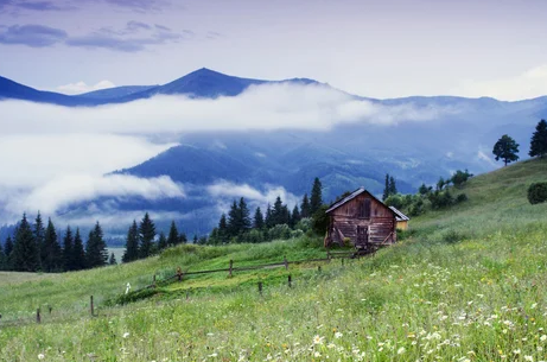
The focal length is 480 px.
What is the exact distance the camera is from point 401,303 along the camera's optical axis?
11.5 meters

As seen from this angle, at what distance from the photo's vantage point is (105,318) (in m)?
21.1

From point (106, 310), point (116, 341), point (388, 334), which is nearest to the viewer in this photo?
point (388, 334)

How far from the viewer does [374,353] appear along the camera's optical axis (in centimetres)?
601

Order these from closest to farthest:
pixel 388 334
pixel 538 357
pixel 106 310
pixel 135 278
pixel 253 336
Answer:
pixel 538 357, pixel 388 334, pixel 253 336, pixel 106 310, pixel 135 278

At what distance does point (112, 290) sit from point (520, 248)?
35506 mm

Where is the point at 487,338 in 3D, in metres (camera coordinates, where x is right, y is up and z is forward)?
(2.75, -2.03, 6.20)

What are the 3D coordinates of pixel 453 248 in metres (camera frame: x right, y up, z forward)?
(9.31, -3.50, 24.75)

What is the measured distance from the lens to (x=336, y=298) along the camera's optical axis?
46.9ft

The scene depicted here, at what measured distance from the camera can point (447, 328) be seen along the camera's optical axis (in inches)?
273

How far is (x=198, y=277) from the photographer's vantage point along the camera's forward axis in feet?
144

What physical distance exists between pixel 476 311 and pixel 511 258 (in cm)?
1031

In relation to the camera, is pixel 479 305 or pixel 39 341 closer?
pixel 479 305

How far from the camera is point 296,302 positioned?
53.4 feet

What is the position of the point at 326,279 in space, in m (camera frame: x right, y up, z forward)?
(2.68, -4.96, 24.14)

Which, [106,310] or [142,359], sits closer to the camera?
[142,359]

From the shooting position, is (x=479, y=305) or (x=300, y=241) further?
(x=300, y=241)

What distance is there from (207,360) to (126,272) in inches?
2014

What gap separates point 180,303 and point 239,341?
1555cm

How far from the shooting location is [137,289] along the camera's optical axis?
41.8 meters

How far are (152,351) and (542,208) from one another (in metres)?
51.1

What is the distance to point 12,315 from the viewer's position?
117ft

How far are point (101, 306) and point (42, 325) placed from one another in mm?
13523
